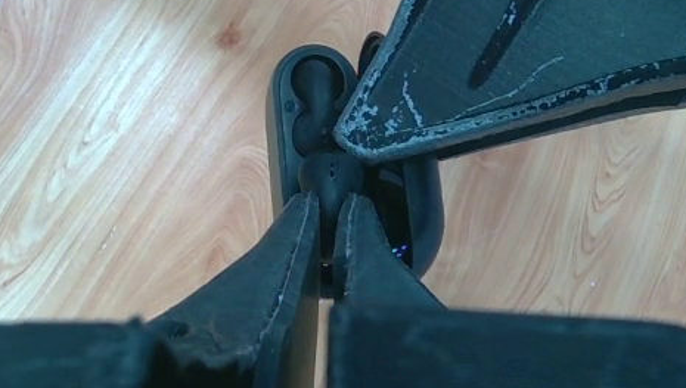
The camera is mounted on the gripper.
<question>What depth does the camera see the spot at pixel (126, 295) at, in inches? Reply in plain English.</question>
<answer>Depth: 13.4 in.</answer>
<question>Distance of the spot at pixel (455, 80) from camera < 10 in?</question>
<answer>Yep</answer>
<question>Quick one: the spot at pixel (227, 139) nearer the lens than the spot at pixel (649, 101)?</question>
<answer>Nope</answer>
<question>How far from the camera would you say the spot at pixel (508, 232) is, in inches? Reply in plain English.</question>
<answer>The depth is 16.0 in.</answer>
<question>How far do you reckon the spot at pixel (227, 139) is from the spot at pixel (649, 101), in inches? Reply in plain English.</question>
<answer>My estimate is 10.6 in.</answer>
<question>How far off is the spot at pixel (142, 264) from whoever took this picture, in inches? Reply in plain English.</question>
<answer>Its depth is about 13.5 in.</answer>
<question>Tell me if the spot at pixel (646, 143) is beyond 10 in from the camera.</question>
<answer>Yep</answer>
